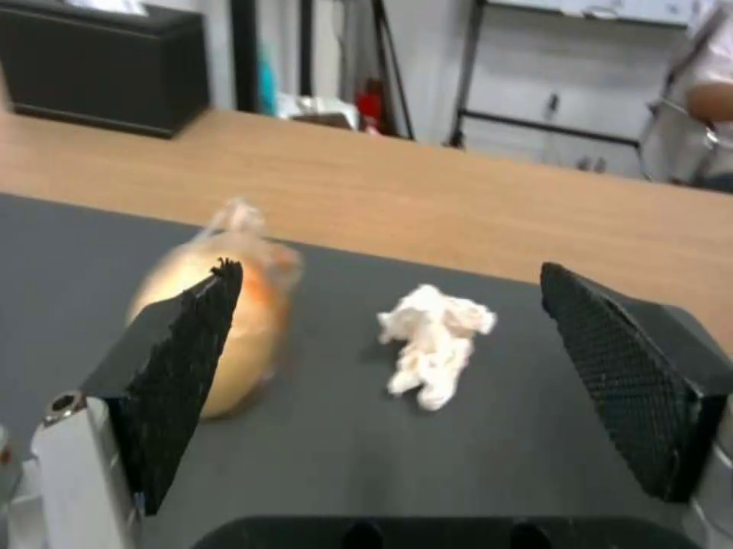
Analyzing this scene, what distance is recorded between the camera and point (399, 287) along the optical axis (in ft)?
1.024

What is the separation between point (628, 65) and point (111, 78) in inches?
120.17

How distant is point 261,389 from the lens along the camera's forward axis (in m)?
0.230

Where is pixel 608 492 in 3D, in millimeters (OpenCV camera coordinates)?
(141, 98, 215)

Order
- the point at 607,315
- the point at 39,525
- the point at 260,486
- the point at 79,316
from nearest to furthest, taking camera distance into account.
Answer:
the point at 39,525 → the point at 607,315 → the point at 260,486 → the point at 79,316

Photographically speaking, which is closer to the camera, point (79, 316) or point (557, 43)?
point (79, 316)

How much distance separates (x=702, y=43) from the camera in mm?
1470

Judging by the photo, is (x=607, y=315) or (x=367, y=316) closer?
(x=607, y=315)

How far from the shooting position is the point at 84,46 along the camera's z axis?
41.6 cm

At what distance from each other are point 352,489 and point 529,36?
9.293 ft

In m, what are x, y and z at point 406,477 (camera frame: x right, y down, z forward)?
(0.022, 0.087, 0.206)

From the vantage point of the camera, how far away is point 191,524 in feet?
0.582

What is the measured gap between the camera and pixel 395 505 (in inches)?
7.66

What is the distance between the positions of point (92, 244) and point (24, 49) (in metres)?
0.261

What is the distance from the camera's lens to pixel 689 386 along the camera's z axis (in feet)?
0.238

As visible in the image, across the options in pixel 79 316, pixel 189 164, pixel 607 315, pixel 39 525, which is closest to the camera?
pixel 39 525

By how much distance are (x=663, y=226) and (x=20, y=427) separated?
2.121 ft

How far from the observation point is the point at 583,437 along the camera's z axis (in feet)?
0.785

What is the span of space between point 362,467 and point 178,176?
322 millimetres

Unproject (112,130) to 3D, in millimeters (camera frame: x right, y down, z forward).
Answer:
(-314, -128, 460)

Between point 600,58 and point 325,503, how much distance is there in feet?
9.967

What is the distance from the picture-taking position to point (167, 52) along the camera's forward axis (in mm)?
421

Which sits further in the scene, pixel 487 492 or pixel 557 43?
pixel 557 43
